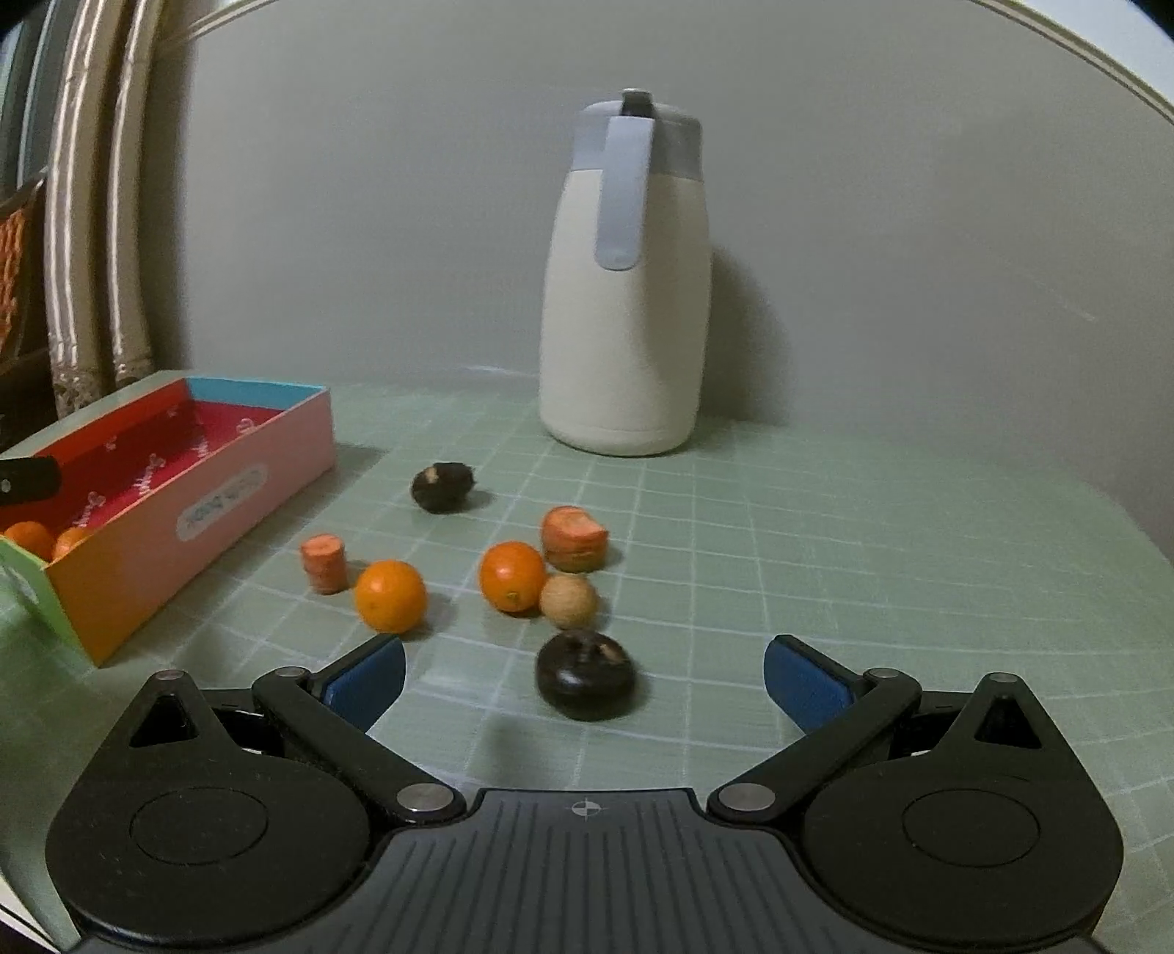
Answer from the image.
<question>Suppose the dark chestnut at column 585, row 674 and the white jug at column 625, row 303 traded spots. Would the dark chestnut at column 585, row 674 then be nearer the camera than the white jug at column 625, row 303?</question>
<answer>no</answer>
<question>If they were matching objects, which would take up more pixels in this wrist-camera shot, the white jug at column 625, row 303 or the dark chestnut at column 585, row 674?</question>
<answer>the dark chestnut</answer>
